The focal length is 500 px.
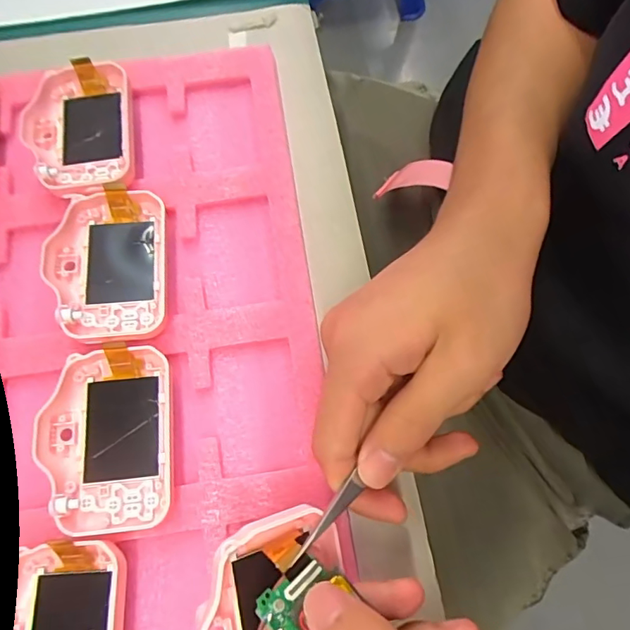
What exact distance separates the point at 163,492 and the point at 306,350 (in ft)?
0.315

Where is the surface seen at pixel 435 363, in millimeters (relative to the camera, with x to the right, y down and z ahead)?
(48, 19, 197)

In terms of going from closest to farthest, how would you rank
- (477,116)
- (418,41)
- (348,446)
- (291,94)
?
(348,446) < (477,116) < (291,94) < (418,41)

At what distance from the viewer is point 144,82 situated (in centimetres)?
31.3

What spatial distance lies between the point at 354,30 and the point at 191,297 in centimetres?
118.8

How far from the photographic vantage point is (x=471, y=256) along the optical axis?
20.5 cm

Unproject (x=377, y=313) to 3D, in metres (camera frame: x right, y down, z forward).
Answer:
(0.025, 0.000, 0.199)

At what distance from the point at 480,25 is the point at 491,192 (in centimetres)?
153.0

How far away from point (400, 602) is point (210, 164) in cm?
24.6

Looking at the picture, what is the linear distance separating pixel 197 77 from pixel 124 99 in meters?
0.047

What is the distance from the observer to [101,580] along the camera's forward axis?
0.724 feet

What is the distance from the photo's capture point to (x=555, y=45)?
0.919 feet

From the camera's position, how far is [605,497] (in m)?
0.367

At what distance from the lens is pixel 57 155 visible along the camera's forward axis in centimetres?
29.0

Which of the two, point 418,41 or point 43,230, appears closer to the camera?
point 43,230

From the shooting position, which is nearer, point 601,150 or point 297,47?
point 601,150

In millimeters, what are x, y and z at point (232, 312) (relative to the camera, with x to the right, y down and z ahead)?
(-44, -1, 265)

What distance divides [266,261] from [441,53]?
138.6 centimetres

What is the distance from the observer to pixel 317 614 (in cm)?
17.1

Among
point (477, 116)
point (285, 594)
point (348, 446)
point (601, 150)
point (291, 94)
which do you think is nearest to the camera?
point (285, 594)

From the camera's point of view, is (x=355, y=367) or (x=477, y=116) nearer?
(x=355, y=367)

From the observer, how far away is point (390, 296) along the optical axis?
0.202 meters

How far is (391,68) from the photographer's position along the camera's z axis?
4.471ft
